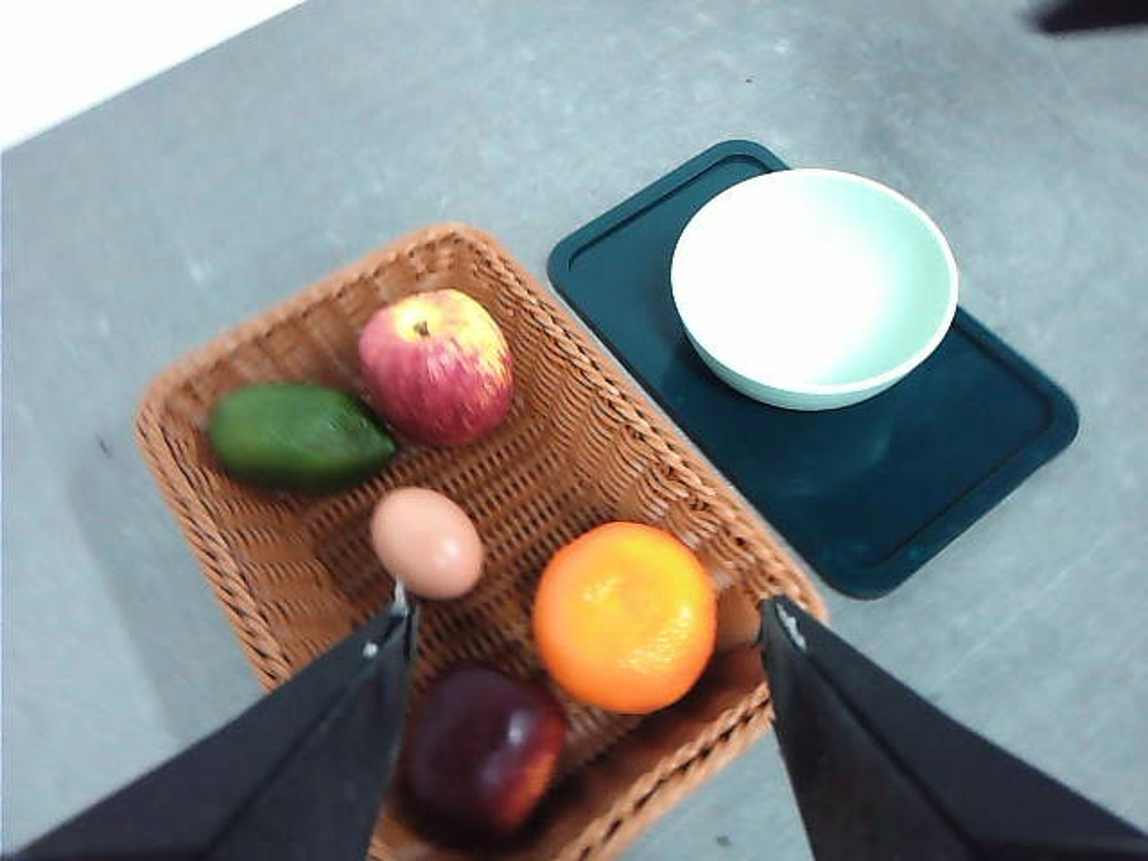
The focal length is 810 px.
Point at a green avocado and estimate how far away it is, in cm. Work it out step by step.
Pixel: (309, 438)
Endpoints: (302, 384), (302, 490)
Apparent size = 490 - 384 = 106 px
Physical size: about 5.1 cm
Depth = focal length * physical size / apparent size = 810 * 5.1 / 106 = 39.0 cm
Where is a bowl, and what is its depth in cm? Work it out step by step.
Pixel: (815, 278)
Endpoints: (694, 345), (935, 225)
Apparent size = sqrt((935 - 694)^2 + (345 - 225)^2) = 269 px
Physical size: about 13.9 cm
Depth = focal length * physical size / apparent size = 810 * 13.9 / 269 = 41.9 cm
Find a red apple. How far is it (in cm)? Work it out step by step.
Pixel: (433, 350)
Endpoints: (408, 299), (469, 442)
Apparent size = sqrt((469 - 408)^2 + (442 - 299)^2) = 155 px
Physical size: about 7.6 cm
Depth = focal length * physical size / apparent size = 810 * 7.6 / 155 = 39.7 cm
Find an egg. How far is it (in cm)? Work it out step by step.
Pixel: (427, 546)
Endpoints: (382, 498), (472, 588)
Apparent size = sqrt((472 - 382)^2 + (588 - 498)^2) = 127 px
Physical size: about 6.0 cm
Depth = focal length * physical size / apparent size = 810 * 6.0 / 127 = 38.3 cm
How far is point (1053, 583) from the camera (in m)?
0.387
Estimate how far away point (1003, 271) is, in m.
0.474
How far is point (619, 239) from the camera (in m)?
0.500
